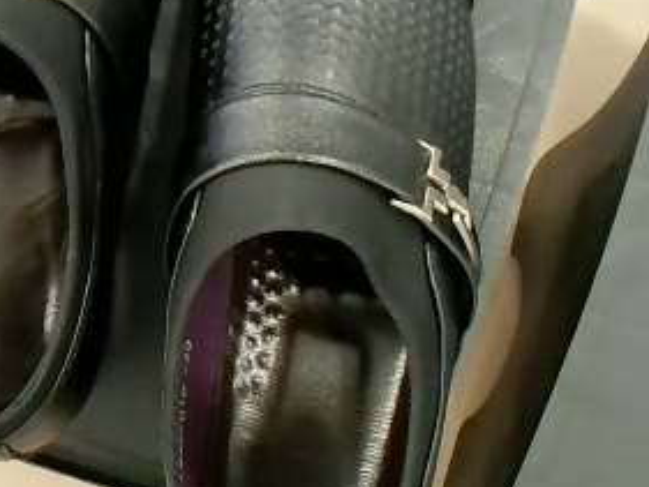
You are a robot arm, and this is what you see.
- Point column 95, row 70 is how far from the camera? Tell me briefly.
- Depth: 7.7 in.
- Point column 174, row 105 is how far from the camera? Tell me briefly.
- Depth: 9.7 in.
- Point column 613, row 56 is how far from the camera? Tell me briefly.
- Depth: 15.3 in.
